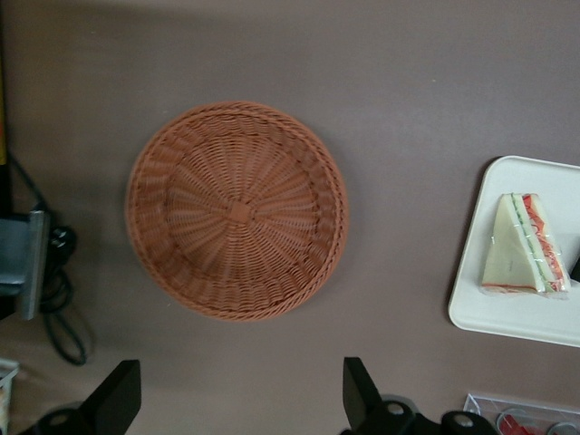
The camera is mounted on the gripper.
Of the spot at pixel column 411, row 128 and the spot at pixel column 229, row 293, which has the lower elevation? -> the spot at pixel column 411, row 128
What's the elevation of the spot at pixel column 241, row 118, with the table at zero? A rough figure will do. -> approximately 46 mm
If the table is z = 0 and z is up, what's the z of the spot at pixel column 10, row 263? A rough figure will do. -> approximately 59 mm
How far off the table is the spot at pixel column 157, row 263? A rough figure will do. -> approximately 47 mm
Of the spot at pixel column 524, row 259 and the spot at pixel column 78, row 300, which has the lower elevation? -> the spot at pixel column 78, row 300
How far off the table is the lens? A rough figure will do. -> approximately 505 mm
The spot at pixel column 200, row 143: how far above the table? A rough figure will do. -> approximately 15 mm
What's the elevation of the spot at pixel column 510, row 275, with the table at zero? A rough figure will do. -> approximately 42 mm
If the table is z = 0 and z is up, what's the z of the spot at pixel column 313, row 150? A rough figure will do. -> approximately 59 mm
